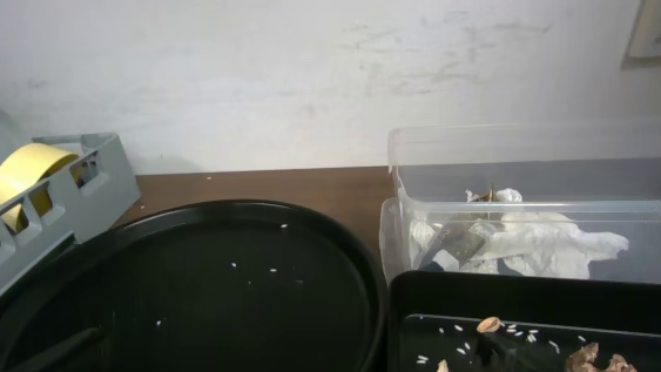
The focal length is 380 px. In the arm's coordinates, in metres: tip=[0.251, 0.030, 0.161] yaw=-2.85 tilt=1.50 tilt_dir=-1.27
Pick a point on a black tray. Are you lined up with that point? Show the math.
Black tray: at (612, 312)
Where the gripper would land, going straight down: below the image
Error right in the image ≈ 0.227 m
Error up in the image ≈ 0.147 m
Image right, in the arm's axes = (cos(yaw), sin(yaw)) = (cos(-2.85), sin(-2.85)) = (-0.958, -0.287)
Image up, in the arm's axes = (-sin(yaw), cos(yaw)) = (0.287, -0.958)
Move = error right * image right + error up * image up = 0.227 * (-0.958, -0.287) + 0.147 * (0.287, -0.958) = (-0.175, -0.206) m
Target = tip + move = (0.251, 0.030) + (-0.175, -0.206) = (0.076, -0.176) m
Distance to move = sqrt((-0.175)^2 + (-0.206)^2) = 0.270 m
Lined up (within 0.02 m)? 0.270 >= 0.02, so no
